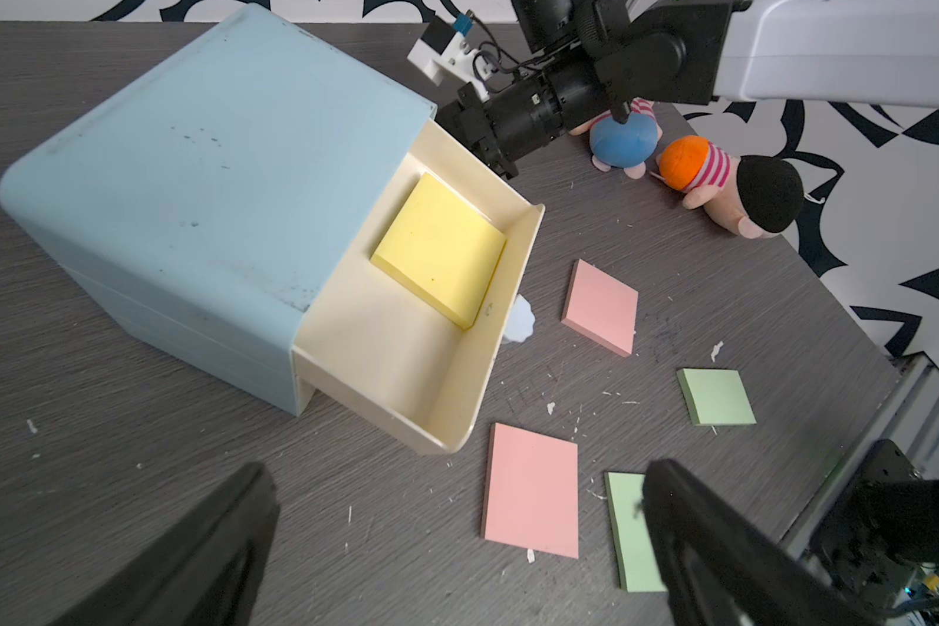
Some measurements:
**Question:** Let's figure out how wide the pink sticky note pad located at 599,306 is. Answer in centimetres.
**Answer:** 8.0 centimetres.

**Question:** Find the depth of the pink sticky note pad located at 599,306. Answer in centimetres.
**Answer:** 42.3 centimetres.

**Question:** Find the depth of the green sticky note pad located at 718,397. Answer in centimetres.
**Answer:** 41.5 centimetres.

